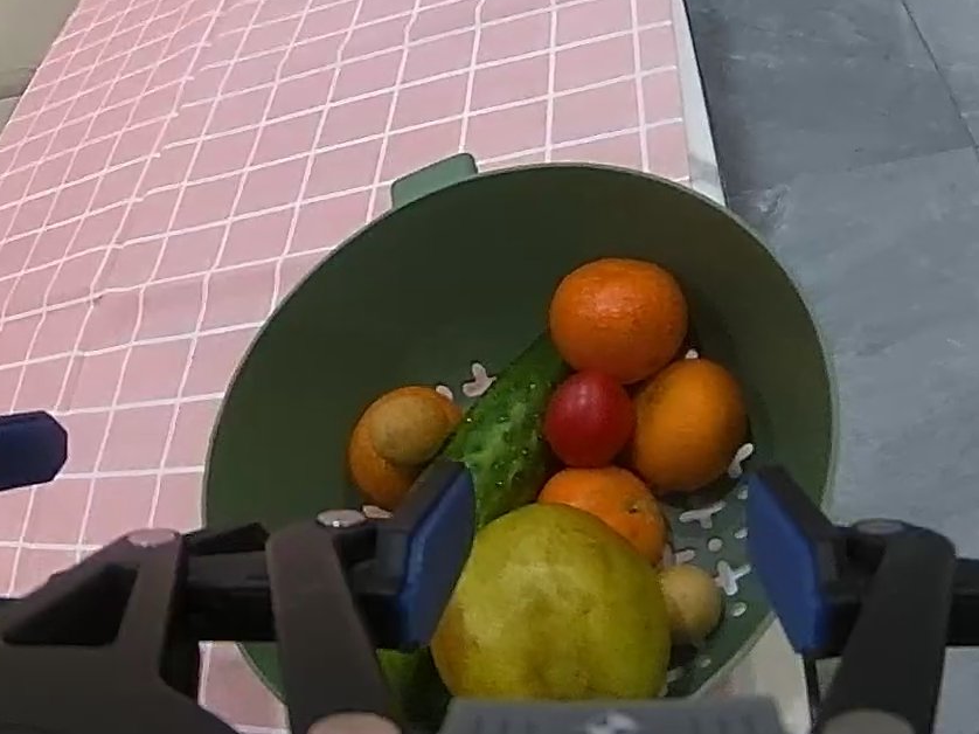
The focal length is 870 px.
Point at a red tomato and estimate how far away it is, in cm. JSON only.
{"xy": [589, 420], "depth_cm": 27.4}
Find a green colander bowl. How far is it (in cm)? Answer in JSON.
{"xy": [347, 309], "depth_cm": 30.6}
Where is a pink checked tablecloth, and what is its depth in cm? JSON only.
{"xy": [347, 5], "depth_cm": 56.5}
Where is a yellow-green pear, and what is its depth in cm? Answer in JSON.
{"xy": [552, 618], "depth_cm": 19.9}
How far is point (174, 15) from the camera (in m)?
0.647
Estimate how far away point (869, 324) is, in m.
0.805
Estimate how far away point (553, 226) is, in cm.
31.0
